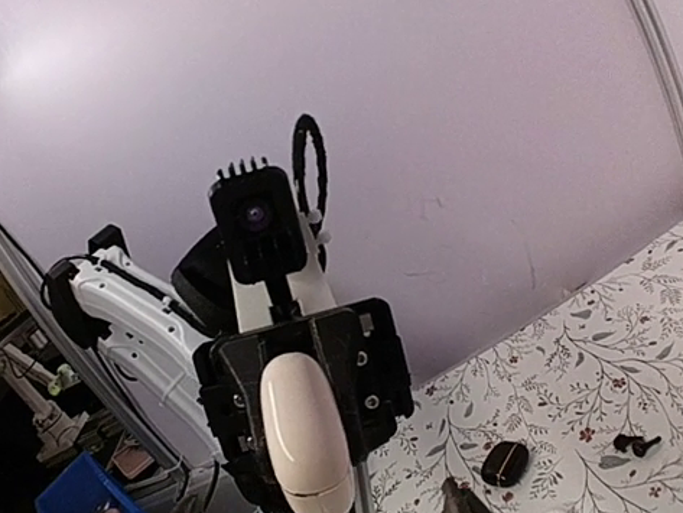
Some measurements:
closer one? pixel x=227, y=317 / pixel x=250, y=266
Reply in plain English.
Answer: Pretty sure it's pixel x=250, y=266.
I want to know how far pixel x=579, y=314 is from the camera. Reply in plain English.
Answer: I'd estimate 61.7 centimetres.
please estimate depth for pixel x=579, y=70
Reply in plain English.
Answer: 63.6 centimetres, roughly.
